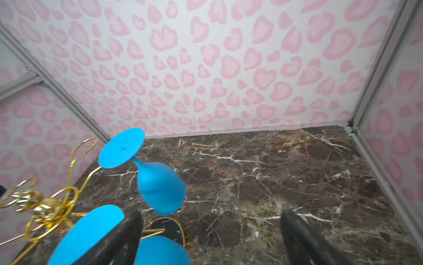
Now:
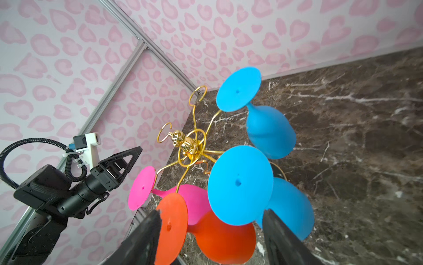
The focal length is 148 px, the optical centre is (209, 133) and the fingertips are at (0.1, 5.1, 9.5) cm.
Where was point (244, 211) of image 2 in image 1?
out of view
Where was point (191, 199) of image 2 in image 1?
out of view
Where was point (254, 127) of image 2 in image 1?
[144, 184]
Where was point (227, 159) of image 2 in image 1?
[84, 224]
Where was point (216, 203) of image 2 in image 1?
out of view
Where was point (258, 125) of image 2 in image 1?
[147, 181]
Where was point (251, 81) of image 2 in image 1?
[137, 141]
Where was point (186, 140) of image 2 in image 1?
[45, 202]
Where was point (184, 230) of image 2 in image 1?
out of view
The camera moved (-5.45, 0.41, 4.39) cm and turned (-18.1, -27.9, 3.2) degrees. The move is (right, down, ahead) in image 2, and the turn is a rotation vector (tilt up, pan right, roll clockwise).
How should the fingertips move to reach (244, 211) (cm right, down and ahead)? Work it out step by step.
Match in image 1: out of view, so can't triangulate
Depth by eye ≈ 13.6 cm
Right of the camera ≈ 3.2 cm
Down from the camera ≈ 6.7 cm
From the fingertips = (right, down, depth) - fingertips = (3.2, 6.7, 13.6) - (0.1, 5.1, 9.5) = (3.1, 1.6, 4.1) cm
Between the fingers? no
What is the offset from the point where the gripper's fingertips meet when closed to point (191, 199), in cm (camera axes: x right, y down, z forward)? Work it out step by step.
Match in image 1: out of view, so can't triangulate
Depth by eye ≈ 31.8 cm
Right of the camera ≈ -3.9 cm
Down from the camera ≈ 13.3 cm
From the fingertips = (right, down, depth) - fingertips = (-3.9, 13.3, 31.8) - (0.1, 5.1, 9.5) = (-4.0, 8.2, 22.3) cm
Between the fingers? no
